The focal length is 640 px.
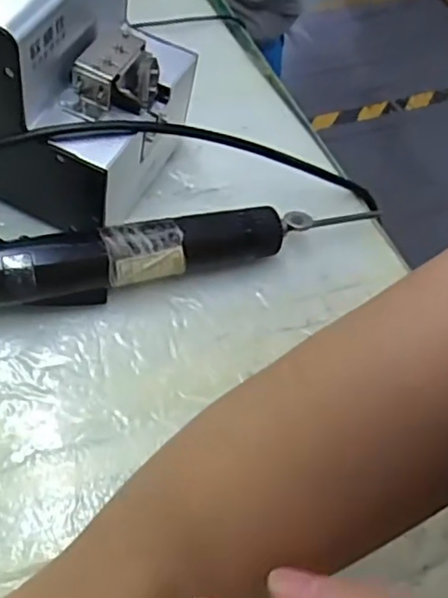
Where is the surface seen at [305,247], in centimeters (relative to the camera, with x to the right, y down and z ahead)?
(5.2, -3.5, 44.3)

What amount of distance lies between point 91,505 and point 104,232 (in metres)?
0.16

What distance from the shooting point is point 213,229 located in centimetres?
40.3

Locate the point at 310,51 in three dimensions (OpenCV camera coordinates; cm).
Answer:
(22.0, -66.3, 175.6)

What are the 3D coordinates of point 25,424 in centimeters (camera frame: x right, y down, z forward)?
(-11.1, 7.0, 34.2)

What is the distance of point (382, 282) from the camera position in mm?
442

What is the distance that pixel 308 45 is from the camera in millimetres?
1761

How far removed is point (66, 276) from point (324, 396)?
21.4 cm

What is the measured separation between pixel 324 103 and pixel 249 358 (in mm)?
1466

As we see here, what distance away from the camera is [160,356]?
38.3 cm

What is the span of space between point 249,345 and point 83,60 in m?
0.20

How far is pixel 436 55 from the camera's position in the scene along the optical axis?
1.89 metres

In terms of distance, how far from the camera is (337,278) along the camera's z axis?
0.44m

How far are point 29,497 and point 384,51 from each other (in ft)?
5.96

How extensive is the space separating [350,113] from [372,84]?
4.83 inches

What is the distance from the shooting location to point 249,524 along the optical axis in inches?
8.14

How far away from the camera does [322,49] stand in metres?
1.80

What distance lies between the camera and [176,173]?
47.0 centimetres
